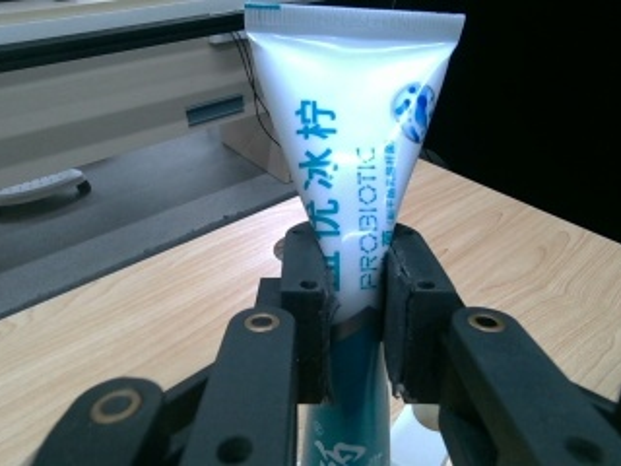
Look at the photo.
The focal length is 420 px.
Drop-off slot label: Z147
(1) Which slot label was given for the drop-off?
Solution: The drop-off slot label is Z147.
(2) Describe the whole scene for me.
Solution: A black two-fingered gripper is squeezing a white and teal tube, holding it upright over a light wood-grain tabletop. The tube has Chinese characters and the word PROBIOTIC printed on it. Behind the table there is grey flooring, pale furniture with some dark cables, and a very dark area on the right.
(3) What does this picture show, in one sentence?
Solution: A black gripper is holding a squeezable tube with teal printing above a wooden-looking table.
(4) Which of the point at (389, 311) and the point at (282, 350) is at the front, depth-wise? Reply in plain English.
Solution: The nearer one is the point at (282, 350).
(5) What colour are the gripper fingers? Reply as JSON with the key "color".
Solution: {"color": "black"}
